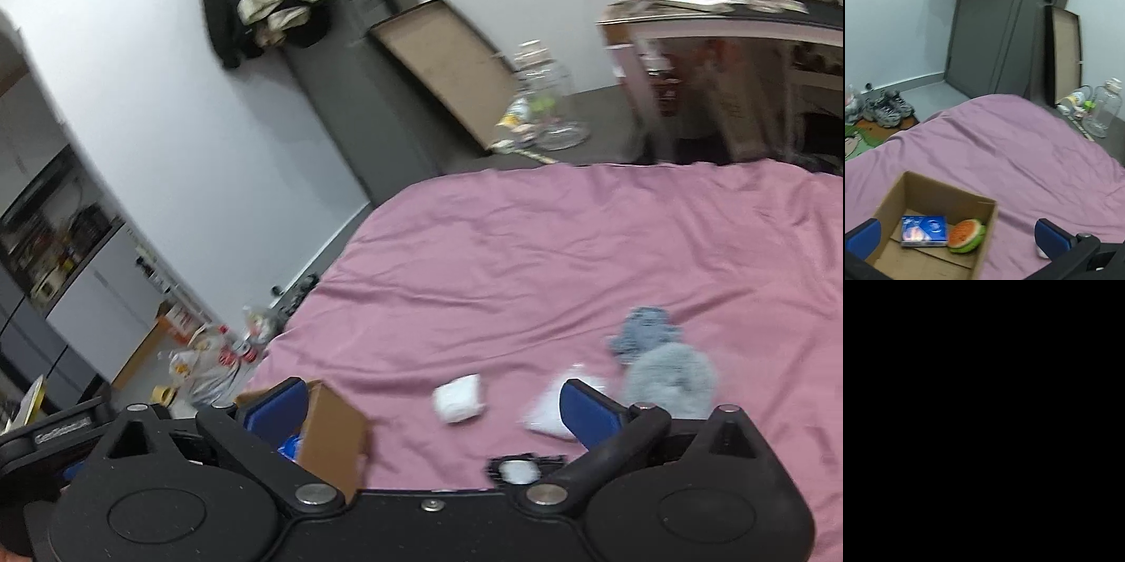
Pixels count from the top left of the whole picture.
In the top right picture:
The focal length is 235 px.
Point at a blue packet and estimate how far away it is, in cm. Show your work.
Location: (924, 231)
Edge pixels: (901, 231), (947, 231)
Apparent size = 947 - 901 = 46 px
Actual size ≈ 7.3 cm
Distance from the camera = focal length * actual size / apparent size = 235 * 7.3 / 46 = 37.3 cm
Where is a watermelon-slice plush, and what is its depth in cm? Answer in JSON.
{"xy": [966, 235], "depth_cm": 33.8}
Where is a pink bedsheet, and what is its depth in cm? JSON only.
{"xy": [1024, 150], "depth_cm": 56.5}
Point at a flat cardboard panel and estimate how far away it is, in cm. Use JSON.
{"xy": [1065, 55], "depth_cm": 85.1}
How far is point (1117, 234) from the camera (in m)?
0.41
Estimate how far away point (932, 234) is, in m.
0.35
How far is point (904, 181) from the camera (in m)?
0.36
